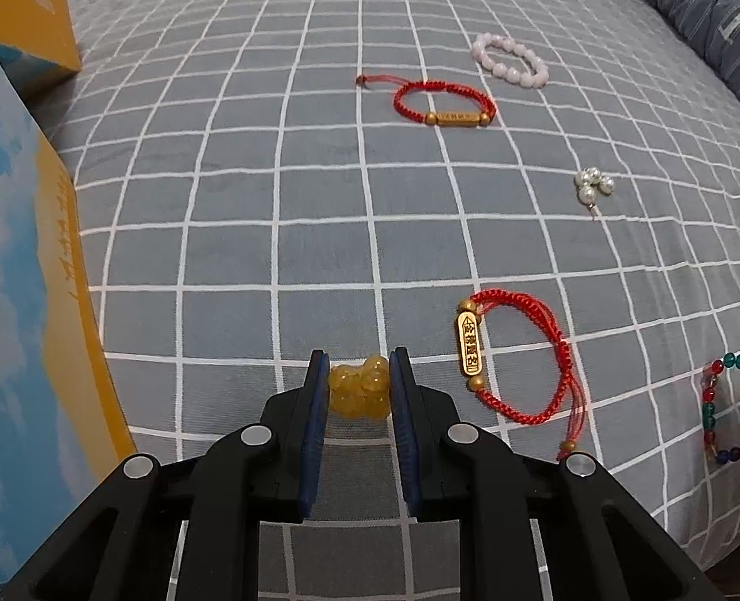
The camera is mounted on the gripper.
- depth of the white grid @ <297, 173>
Reply in plain English.
- 210 mm or so.
- For the surface at <309, 16> and the gold bar @ <470, 343>, which is farther from the camera? Reply in plain English.
- It's the surface at <309, 16>.
- Along the viewing direction, how far away is the surface at <436, 13>? Reply in plain English.
- Maybe 315 mm.
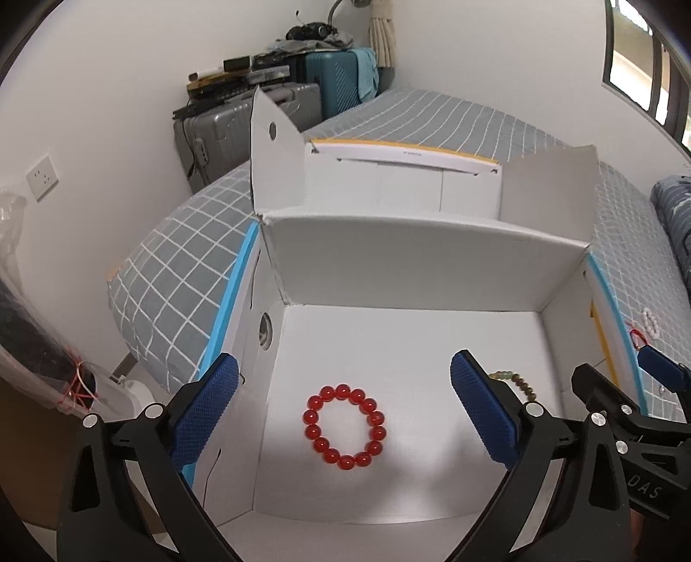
- depth of the surface at <362, 358>
Reply in plain English.
- 255 mm or so.
- For the open white box @ <410, 242> and the surface at <138, 220>, which is farther from the camera? Reply in plain English.
- It's the surface at <138, 220>.
- Along the viewing direction, how far away is the surface at <292, 473>? Reply in plain English.
- Maybe 184 mm.
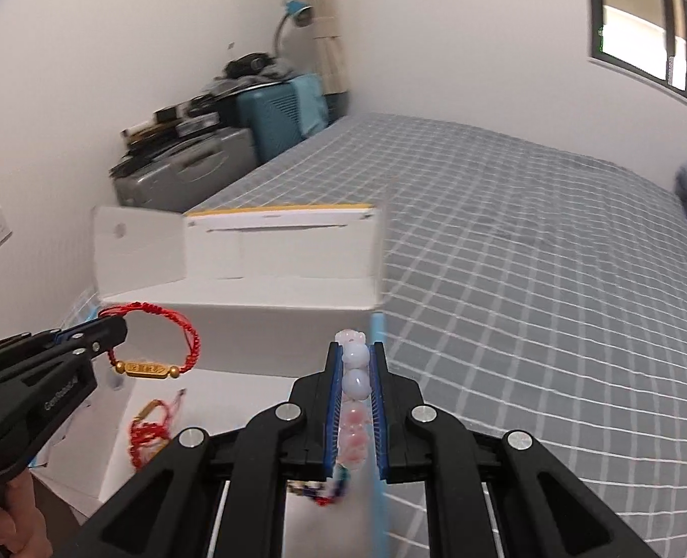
- depth of the surface at <349, 497>
Reply in plain English.
- 246 mm or so.
- For the surface at <465, 493> and the surface at <328, 275>, which is farther from the camera? Reply in plain English.
- It's the surface at <328, 275>.
- Along the viewing direction, how far away is the surface at <474, 239>? Reply in plain English.
- Maybe 574 mm.
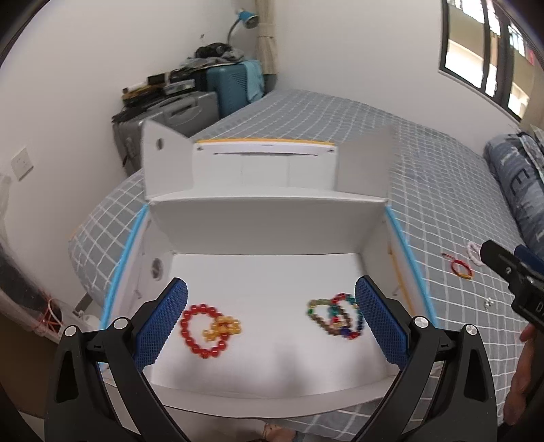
- depth of the surface at <335, 83>
Reply in plain English.
- 984 mm or so.
- For the white box @ <265, 272> and the surface at <440, 165>, which is farther from the camera? Reply in plain English.
- It's the surface at <440, 165>.
- Along the viewing direction, how far away is the surface at <94, 230>? Reply in plain English.
- Maybe 351 mm.
